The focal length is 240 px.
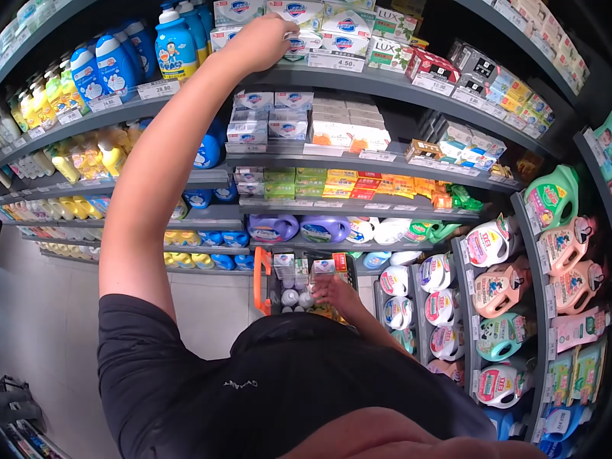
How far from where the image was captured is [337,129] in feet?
1.767

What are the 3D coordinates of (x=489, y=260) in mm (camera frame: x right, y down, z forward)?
(736, 124, 727)

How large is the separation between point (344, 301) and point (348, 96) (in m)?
0.570

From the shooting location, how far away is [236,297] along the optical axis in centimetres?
150.4

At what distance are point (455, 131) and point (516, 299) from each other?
0.627 meters

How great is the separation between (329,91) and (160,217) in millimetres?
596

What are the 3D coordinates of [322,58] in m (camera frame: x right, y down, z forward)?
(0.032, -0.297, 0.331)

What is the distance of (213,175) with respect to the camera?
0.636 m

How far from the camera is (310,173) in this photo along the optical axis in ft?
2.399

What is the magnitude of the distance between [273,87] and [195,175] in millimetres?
346

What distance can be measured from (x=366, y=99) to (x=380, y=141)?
18.2 centimetres

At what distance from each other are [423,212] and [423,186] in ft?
0.358

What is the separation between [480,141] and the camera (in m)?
0.565

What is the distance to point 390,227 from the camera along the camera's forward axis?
3.591 ft

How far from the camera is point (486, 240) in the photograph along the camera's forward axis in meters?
0.720

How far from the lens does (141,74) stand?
35.7 cm

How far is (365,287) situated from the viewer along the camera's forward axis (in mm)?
1823

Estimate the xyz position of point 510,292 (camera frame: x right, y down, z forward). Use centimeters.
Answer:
(74.5, 23.0, 58.8)
